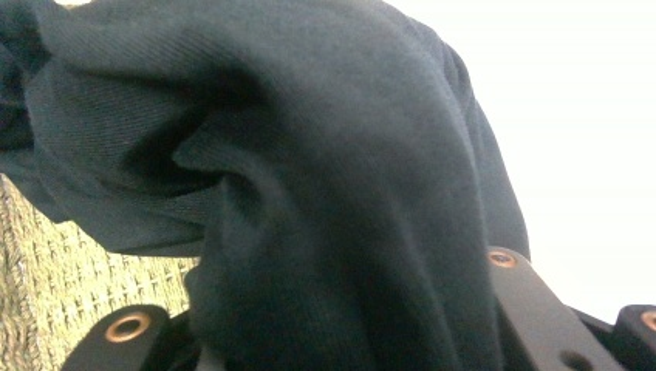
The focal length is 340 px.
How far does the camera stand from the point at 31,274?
0.231m

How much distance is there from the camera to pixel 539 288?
0.224 ft

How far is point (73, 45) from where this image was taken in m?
0.067

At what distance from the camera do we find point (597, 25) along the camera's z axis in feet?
1.346

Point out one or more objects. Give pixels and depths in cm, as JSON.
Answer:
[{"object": "cloth", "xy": [325, 192], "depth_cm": 5.8}]

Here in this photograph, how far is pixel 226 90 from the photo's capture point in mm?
62

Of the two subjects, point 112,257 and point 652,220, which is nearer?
point 112,257

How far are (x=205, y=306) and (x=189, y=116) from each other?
0.037 metres

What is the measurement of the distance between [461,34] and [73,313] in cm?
43.1

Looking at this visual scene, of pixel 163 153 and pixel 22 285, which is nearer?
pixel 163 153

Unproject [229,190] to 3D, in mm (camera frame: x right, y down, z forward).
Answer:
(-19, 1, 66)

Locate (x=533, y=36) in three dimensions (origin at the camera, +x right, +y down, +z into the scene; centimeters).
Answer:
(23.9, -17.2, 38.5)

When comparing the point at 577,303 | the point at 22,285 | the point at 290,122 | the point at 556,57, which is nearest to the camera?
the point at 290,122

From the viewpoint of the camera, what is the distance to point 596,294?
0.325m

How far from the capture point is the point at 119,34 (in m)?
0.065

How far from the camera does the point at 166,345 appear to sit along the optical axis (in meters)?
0.064

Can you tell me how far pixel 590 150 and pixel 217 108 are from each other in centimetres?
43.1
